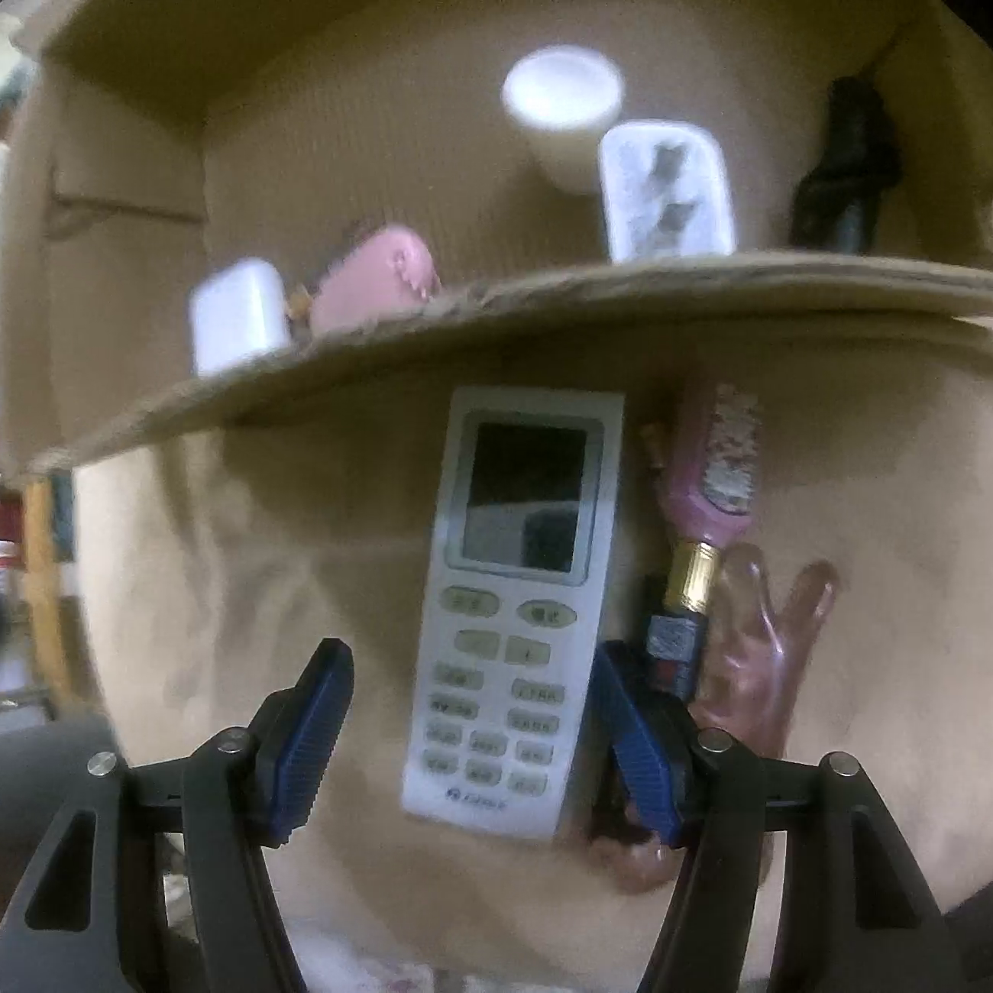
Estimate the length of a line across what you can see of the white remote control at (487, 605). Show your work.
Actual size ≈ 4.5 cm
Edge pixels: (424, 597), (600, 620)
Size in the image = √((600 - 424)² + (620 - 597)²) = 177 px
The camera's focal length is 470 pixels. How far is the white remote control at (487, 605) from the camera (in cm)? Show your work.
Depth = focal length × actual size / size in the image = 470 × 4.5 / 177 = 11.9 cm
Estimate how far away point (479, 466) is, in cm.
11.6
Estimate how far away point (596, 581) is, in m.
0.105
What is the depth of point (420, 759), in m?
0.128
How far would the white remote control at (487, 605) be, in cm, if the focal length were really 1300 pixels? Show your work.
Depth = focal length × actual size / size in the image = 1300 × 4.5 / 177 = 33.1 cm
